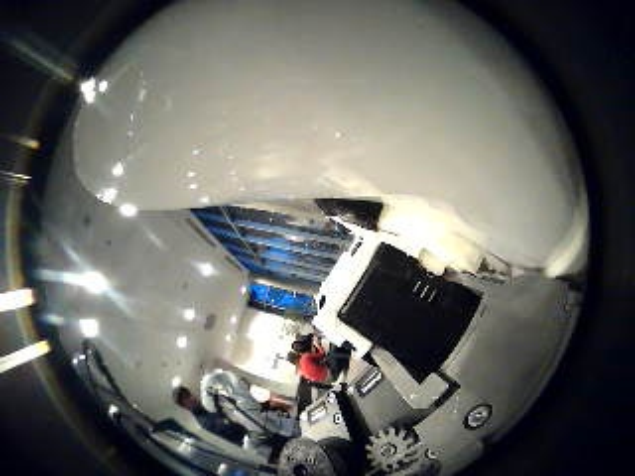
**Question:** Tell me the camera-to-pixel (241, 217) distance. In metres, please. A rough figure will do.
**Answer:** Roughly 3.6 metres.

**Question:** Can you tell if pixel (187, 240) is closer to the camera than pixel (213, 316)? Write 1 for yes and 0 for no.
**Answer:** 1

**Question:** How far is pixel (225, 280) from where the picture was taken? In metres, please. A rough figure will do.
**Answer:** Estimated at 4.6 metres.

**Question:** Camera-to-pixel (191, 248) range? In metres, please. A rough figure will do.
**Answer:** Close to 3.1 metres.

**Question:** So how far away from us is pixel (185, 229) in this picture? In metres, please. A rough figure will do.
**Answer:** Close to 2.9 metres.

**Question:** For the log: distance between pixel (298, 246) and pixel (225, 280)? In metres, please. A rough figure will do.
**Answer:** Straight line: 2.9 metres.

